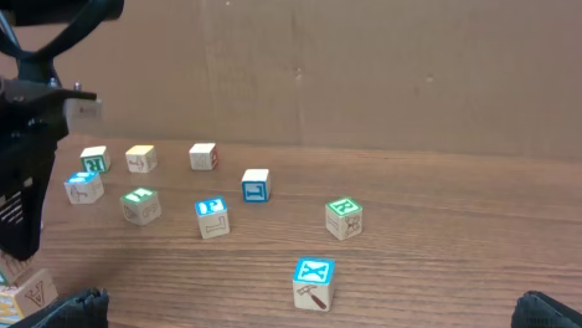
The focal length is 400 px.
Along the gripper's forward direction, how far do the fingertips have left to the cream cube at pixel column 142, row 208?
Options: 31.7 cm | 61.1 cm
31.7 cm
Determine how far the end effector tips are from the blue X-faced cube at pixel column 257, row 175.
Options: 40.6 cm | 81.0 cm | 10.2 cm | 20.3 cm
40.6 cm
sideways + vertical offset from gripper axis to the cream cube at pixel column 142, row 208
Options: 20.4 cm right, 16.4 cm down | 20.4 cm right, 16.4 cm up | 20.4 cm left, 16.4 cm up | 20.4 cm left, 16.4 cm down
20.4 cm left, 16.4 cm down
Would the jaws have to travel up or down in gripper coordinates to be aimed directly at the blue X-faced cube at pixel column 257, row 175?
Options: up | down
down
